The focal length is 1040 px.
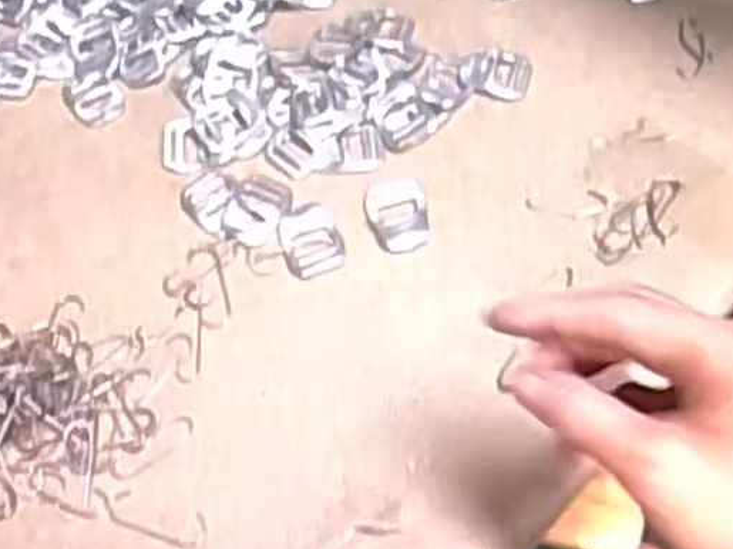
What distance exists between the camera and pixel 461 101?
0.559m

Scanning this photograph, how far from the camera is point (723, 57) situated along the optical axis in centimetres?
55.6

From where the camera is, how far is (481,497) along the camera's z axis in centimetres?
45.1

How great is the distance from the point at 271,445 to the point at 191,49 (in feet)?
0.797

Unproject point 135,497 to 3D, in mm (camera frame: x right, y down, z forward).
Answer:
(-103, 99, 474)

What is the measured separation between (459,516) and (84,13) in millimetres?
366

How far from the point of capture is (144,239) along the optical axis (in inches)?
21.21

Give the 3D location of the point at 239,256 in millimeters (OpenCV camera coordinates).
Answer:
(-64, -9, 526)

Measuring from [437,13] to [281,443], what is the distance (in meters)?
0.269

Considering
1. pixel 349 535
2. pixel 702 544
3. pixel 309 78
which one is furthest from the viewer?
pixel 309 78

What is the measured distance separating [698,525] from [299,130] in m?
0.330

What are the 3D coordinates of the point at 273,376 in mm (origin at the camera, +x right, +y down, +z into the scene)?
(-43, 48, 495)

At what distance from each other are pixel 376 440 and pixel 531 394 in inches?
6.23

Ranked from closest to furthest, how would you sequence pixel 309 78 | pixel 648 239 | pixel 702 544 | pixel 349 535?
1. pixel 702 544
2. pixel 349 535
3. pixel 648 239
4. pixel 309 78

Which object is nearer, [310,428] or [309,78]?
[310,428]

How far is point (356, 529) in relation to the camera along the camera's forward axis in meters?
0.454

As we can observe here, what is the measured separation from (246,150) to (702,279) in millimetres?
244

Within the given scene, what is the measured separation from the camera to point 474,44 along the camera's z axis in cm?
57.9

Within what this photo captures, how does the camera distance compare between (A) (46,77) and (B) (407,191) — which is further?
(A) (46,77)

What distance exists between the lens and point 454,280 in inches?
20.08

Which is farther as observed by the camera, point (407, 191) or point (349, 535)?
point (407, 191)

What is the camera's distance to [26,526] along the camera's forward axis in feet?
1.545

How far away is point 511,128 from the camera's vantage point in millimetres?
549
